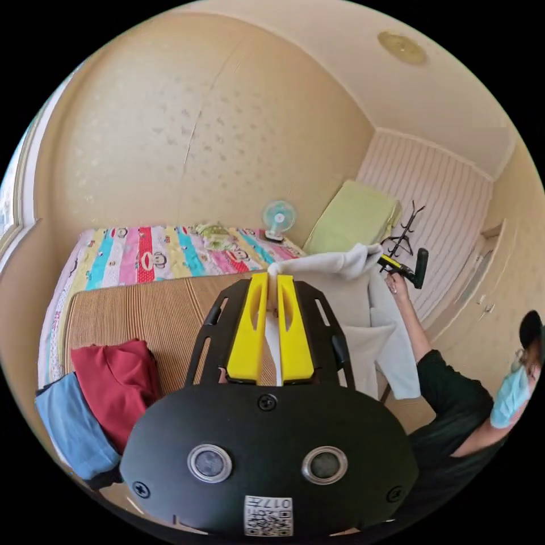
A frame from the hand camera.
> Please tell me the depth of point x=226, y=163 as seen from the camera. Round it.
1.3 m
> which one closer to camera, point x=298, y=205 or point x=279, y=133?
point x=279, y=133
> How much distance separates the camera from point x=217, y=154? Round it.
1.2 m
